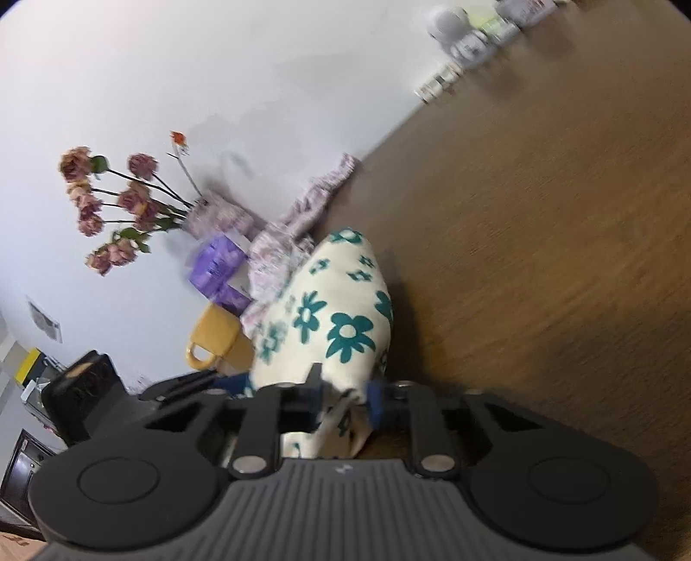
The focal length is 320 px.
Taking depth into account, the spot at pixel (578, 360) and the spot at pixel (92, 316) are 183.1 cm apart.
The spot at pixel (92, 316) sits 127.7 cm from the camera.
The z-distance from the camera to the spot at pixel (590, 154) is 14.2 cm.
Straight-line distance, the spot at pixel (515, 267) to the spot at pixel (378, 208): 24.7 cm.
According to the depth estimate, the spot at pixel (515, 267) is 15.2 cm from the camera.
